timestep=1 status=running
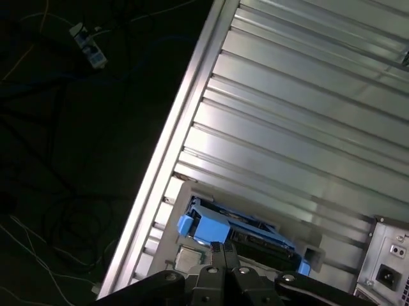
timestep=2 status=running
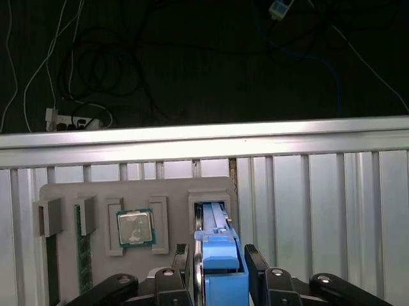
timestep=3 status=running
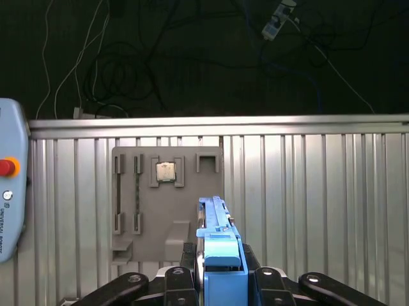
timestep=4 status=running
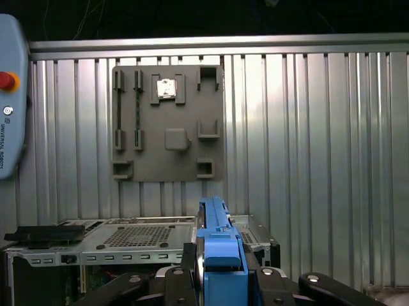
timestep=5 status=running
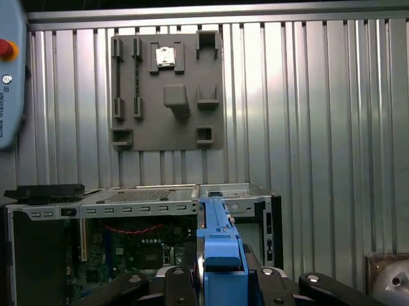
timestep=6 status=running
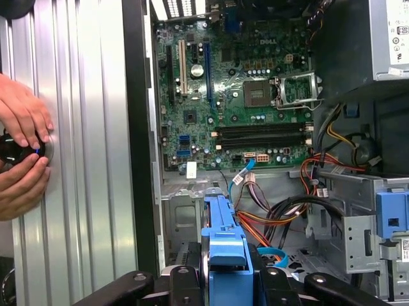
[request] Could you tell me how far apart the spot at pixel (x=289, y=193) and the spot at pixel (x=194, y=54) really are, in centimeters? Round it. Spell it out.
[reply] Twenty-seven centimetres.
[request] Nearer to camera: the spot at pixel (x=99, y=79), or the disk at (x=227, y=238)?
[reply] The disk at (x=227, y=238).
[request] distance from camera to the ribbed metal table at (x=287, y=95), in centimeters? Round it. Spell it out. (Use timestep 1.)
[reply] Thirty-eight centimetres.
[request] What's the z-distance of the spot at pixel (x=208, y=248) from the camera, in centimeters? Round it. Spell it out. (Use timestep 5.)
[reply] Twelve centimetres.
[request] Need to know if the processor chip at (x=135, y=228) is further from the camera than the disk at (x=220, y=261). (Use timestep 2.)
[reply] Yes.
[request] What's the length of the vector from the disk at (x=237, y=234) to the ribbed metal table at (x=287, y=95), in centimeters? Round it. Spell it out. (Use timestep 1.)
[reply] Twenty-five centimetres.
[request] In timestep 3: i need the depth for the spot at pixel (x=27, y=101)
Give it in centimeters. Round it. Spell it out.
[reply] One hundred thirty-two centimetres.
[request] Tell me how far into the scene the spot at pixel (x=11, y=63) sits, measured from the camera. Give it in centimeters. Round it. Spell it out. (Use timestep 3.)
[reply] One hundred thirty-three centimetres.
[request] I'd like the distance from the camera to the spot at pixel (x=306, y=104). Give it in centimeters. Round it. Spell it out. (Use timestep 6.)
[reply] Forty centimetres.
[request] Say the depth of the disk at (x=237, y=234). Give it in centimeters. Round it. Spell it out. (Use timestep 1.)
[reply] Twenty-two centimetres.
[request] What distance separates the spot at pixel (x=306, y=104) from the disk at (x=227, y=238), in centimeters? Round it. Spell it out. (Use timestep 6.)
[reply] Thirty-three centimetres.
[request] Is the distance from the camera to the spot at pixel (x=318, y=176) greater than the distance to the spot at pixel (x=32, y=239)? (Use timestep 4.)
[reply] Yes.
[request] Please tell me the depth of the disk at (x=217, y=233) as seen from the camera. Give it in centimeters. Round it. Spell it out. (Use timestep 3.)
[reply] Fourteen centimetres.
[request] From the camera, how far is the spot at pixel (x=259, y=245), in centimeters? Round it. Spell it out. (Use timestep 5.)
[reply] Thirty-two centimetres.
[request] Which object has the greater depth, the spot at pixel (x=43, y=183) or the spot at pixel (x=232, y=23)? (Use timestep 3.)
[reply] The spot at pixel (x=232, y=23).
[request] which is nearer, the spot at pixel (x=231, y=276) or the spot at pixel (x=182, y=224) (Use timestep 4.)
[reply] The spot at pixel (x=231, y=276).
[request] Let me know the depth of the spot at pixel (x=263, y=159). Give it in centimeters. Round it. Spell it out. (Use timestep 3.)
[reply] Forty-nine centimetres.
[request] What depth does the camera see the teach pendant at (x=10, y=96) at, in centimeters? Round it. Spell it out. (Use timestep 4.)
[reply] Forty-four centimetres.
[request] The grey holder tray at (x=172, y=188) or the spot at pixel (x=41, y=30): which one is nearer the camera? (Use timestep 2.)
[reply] The grey holder tray at (x=172, y=188).
